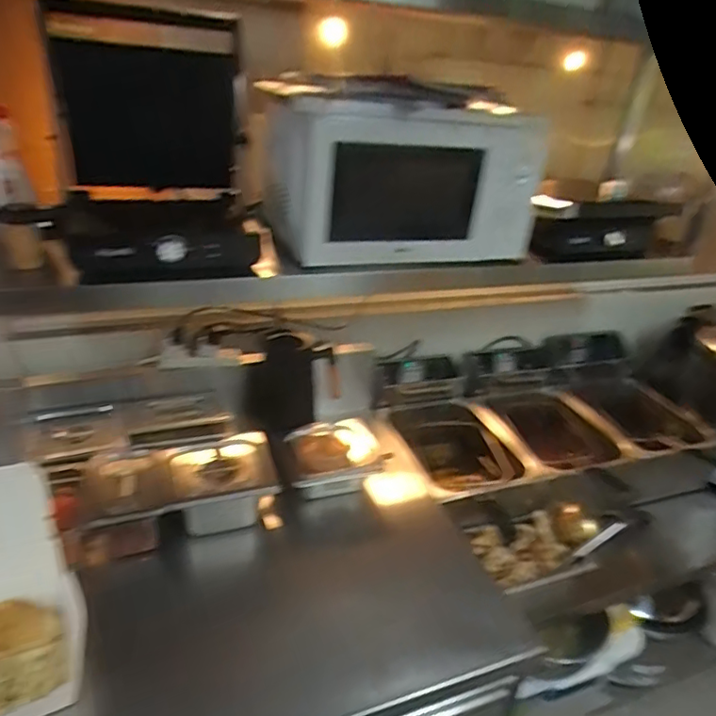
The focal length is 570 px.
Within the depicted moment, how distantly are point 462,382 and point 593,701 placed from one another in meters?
0.954

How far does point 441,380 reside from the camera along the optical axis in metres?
1.371

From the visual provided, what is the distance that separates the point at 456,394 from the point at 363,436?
0.370 m

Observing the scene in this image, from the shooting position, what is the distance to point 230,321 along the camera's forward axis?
3.880 ft

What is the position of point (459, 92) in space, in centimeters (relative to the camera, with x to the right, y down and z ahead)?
(17.1, -44.7, 95.5)

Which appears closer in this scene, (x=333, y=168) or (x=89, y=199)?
(x=333, y=168)

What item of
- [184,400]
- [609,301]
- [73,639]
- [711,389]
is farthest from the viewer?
[609,301]

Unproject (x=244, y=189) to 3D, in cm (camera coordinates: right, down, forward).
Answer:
(-22.2, -32.8, 110.7)

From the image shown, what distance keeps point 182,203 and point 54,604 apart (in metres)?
0.709

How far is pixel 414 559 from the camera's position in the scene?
1053 mm

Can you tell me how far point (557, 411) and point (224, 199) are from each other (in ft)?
3.148

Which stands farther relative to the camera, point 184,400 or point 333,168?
point 184,400

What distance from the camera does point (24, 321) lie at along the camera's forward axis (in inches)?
42.60

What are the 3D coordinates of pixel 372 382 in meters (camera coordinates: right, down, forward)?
(0.034, 0.058, 1.312)

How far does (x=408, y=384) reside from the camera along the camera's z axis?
4.447 ft

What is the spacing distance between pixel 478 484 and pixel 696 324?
806mm

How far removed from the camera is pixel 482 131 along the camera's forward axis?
91.1cm

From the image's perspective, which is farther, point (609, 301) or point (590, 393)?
point (609, 301)

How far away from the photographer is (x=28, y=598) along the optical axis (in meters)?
0.740

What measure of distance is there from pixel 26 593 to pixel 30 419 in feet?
1.316

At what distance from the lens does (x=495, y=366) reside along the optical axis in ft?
4.777

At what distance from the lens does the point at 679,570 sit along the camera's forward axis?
4.084 ft

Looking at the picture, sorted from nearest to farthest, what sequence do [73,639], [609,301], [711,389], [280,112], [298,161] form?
[73,639], [298,161], [280,112], [711,389], [609,301]
